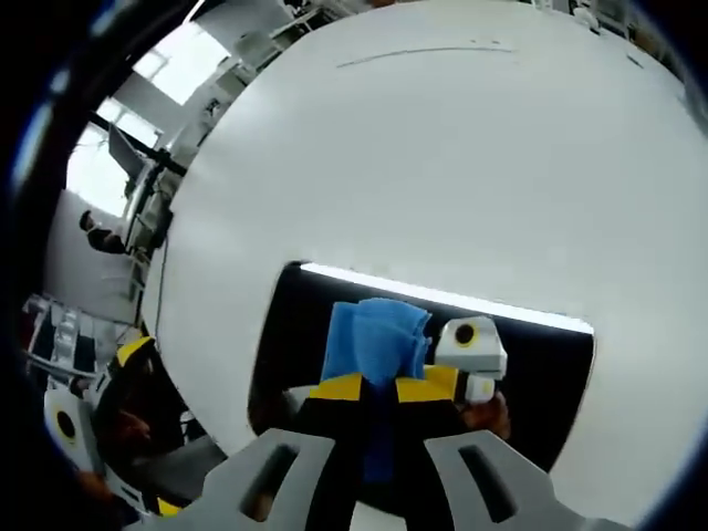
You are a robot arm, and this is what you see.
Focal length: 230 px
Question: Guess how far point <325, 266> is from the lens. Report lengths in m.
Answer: About 0.173 m

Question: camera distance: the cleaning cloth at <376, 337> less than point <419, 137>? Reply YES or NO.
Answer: YES

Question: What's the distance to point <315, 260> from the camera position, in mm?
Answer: About 179 mm

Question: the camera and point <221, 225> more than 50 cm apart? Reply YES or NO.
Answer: NO

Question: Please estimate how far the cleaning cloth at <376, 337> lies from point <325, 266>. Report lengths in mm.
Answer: About 83 mm

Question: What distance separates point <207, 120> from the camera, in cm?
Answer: About 299.8 cm

